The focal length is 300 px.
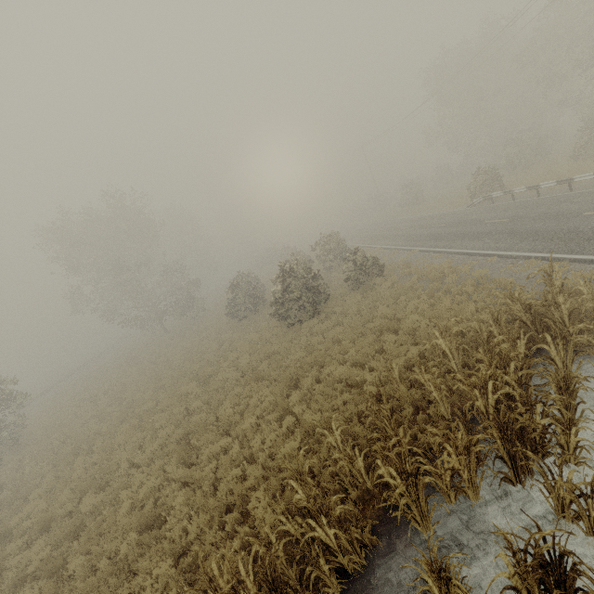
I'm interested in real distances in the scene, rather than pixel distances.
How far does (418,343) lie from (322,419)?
450 centimetres

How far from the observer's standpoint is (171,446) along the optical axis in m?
11.3

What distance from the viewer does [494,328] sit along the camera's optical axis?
783cm

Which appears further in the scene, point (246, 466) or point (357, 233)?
point (357, 233)

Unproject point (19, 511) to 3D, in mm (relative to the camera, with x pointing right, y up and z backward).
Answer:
(-11930, -9252, -12789)

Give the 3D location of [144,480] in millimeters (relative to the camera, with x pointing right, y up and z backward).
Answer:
(-5281, -6341, -10273)

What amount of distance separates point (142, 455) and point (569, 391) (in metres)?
14.5

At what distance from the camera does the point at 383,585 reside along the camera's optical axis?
4.93 meters

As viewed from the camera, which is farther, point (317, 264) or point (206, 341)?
point (317, 264)

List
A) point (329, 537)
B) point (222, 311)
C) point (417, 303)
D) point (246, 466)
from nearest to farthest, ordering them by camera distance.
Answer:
point (329, 537) < point (246, 466) < point (417, 303) < point (222, 311)

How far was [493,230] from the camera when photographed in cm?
1672

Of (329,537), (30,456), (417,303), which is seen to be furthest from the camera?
(30,456)

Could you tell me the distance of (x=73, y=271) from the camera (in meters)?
30.8

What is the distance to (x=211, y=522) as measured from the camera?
24.0 feet

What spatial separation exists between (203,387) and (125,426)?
4036mm

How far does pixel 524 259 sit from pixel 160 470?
16.5 m

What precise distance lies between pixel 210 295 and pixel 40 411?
31562 mm

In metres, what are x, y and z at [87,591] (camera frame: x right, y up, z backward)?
(-5.08, -7.16, -7.21)

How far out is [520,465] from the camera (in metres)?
4.92

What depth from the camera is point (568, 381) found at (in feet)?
17.6

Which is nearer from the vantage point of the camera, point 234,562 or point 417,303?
point 234,562
